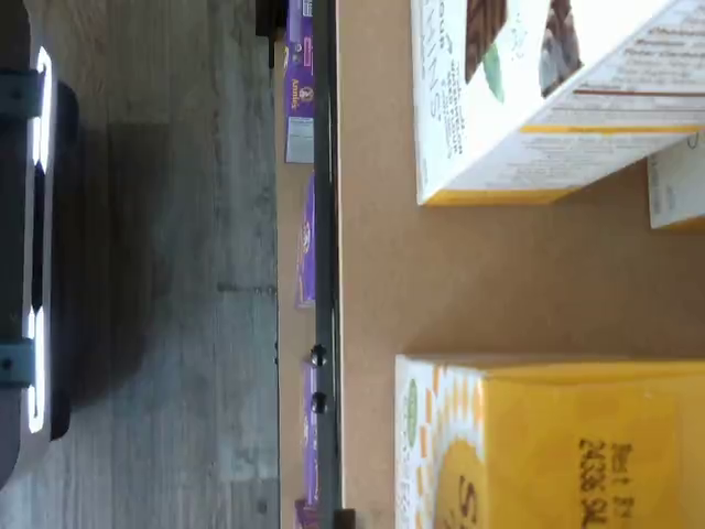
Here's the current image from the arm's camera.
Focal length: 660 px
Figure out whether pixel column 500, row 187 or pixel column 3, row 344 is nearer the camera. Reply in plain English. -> Closer: pixel column 500, row 187
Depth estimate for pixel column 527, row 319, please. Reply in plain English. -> Roughly 251 millimeters from the viewpoint.
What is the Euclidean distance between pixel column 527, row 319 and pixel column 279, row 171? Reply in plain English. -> They're about 708 millimeters apart.
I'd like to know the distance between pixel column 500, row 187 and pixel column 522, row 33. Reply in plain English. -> Approximately 79 millimeters.
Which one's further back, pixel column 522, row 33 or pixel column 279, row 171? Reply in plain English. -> Pixel column 279, row 171.
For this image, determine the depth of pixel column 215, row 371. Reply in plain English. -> 945 millimeters or so.
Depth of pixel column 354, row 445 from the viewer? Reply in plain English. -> Estimated at 237 millimeters.
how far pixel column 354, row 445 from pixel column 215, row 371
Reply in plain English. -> Straight line: 741 millimeters.
